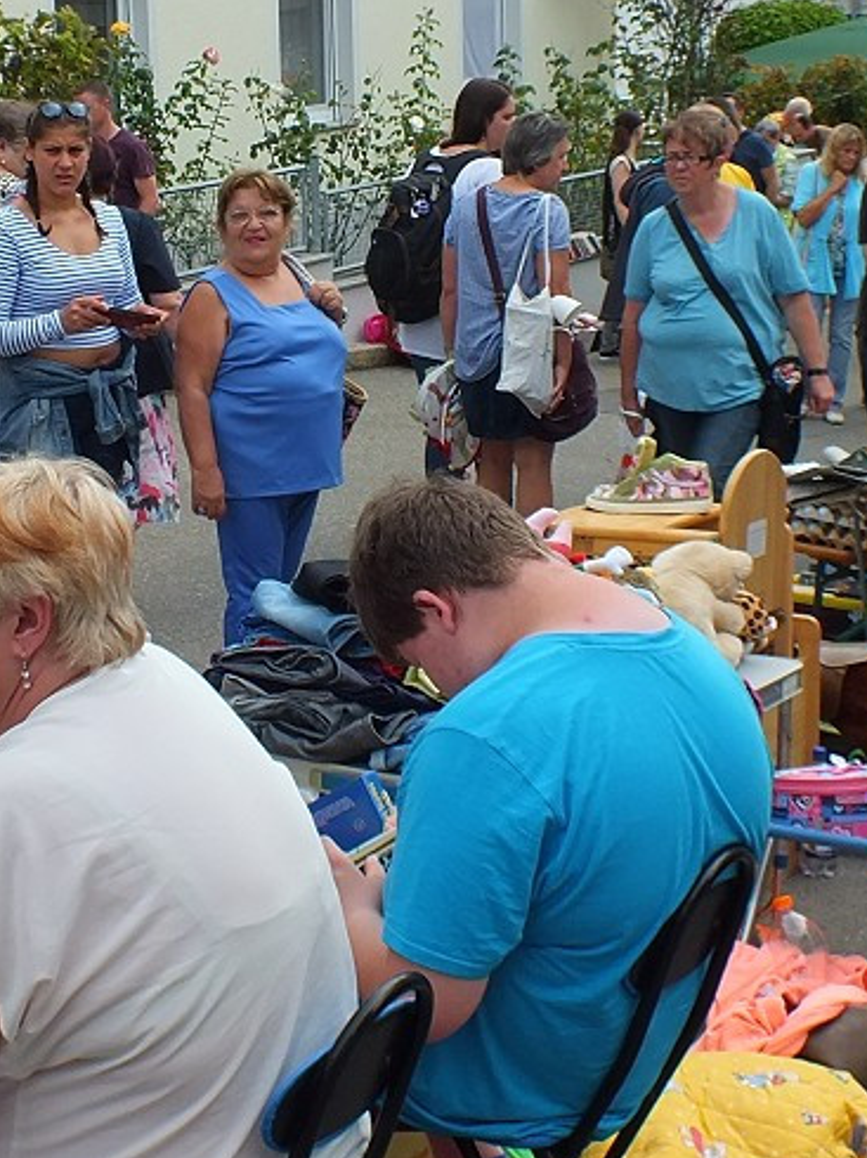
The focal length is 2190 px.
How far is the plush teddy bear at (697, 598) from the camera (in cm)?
511.3
